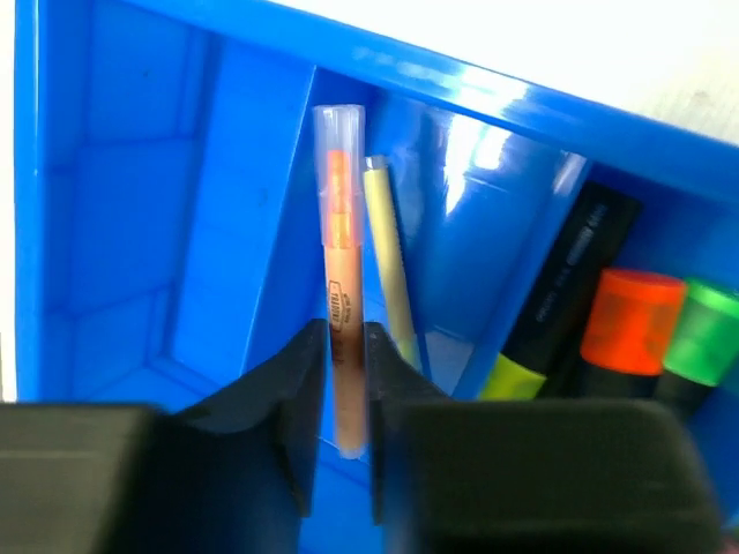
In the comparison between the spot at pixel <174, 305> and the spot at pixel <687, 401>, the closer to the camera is the spot at pixel <687, 401>.
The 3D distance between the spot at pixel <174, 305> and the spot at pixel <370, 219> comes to 0.130 meters.
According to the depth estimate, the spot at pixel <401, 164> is 0.191 meters from the camera.
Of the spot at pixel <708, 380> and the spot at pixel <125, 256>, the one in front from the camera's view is the spot at pixel <708, 380>.
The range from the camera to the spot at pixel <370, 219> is 0.195 meters.
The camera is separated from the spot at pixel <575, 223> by 0.161 meters.
